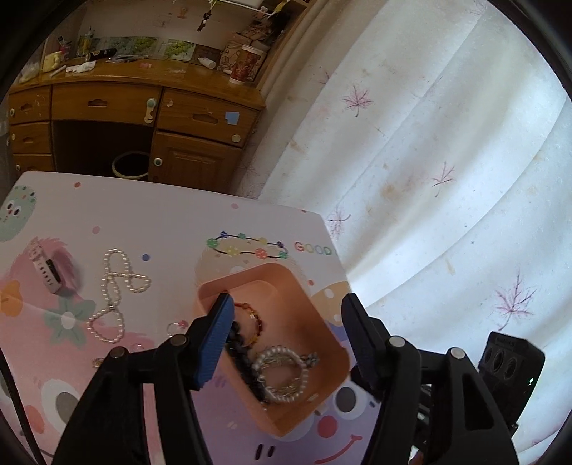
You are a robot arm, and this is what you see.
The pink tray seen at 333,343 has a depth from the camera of 0.25 meters.
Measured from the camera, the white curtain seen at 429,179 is 0.26 meters away.
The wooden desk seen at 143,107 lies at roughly 0.50 meters from the camera.
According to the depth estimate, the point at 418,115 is 0.25 meters from the camera.
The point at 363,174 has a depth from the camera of 0.38 meters.
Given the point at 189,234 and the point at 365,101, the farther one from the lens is the point at 365,101.
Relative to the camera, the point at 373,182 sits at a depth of 0.34 meters.
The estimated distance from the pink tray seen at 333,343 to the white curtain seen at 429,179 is 0.27 meters.
